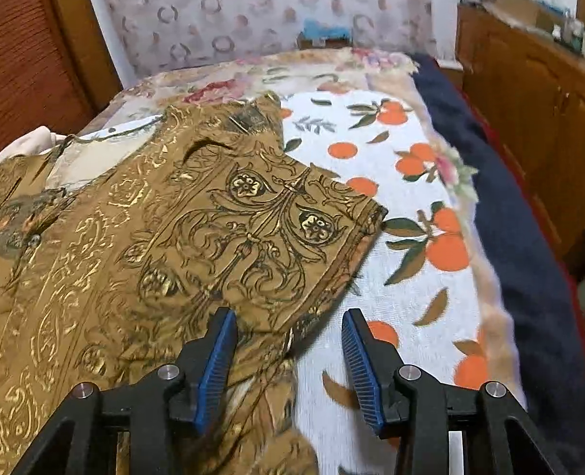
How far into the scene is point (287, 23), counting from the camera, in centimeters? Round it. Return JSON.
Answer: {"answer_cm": 154}
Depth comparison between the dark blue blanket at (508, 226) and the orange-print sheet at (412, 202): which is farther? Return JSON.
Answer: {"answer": "dark blue blanket"}
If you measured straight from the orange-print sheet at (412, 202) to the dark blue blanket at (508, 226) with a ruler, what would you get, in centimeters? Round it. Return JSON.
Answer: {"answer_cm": 45}
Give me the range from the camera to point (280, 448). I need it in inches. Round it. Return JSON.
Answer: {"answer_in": 3}
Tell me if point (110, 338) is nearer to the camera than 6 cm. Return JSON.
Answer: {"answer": false}
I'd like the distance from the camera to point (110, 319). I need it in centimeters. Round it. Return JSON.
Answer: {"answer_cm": 14}
